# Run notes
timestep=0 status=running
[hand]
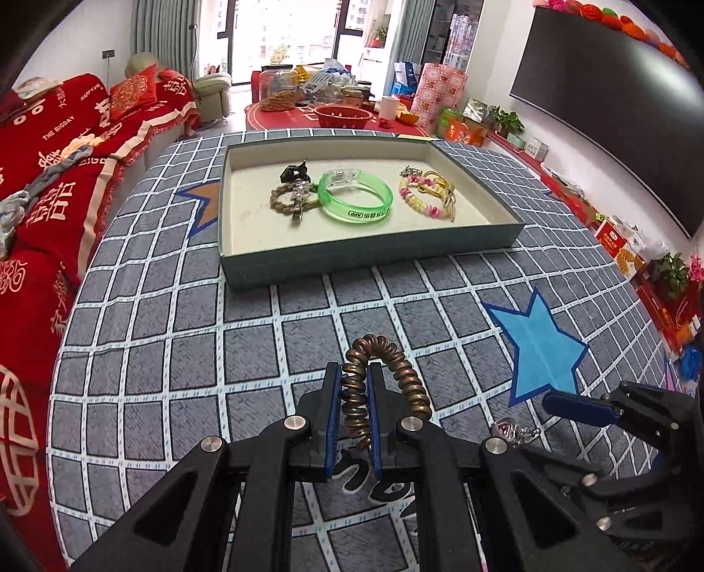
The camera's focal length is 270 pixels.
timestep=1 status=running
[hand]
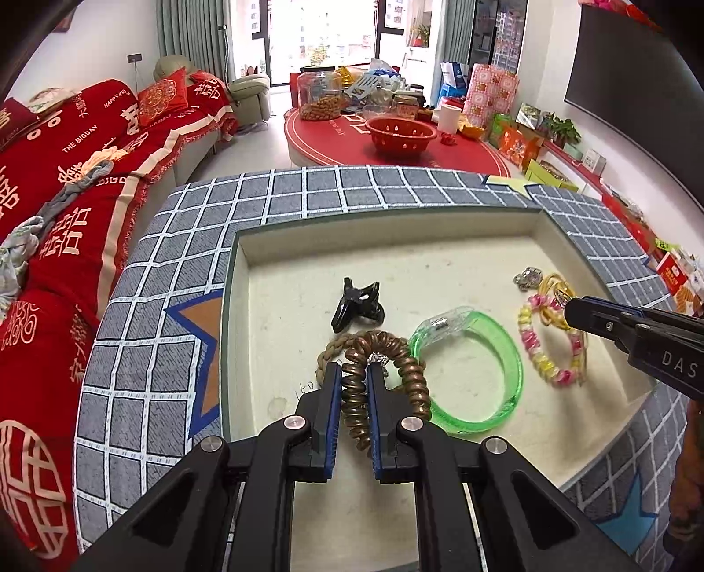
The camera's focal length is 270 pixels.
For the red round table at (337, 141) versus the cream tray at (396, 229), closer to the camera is the cream tray.
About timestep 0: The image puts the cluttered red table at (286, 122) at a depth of seventy-eight centimetres.
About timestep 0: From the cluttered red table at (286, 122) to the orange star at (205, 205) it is seventy-five centimetres.
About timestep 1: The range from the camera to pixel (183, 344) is sixteen centimetres.
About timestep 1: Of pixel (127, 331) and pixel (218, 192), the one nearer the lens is pixel (127, 331).
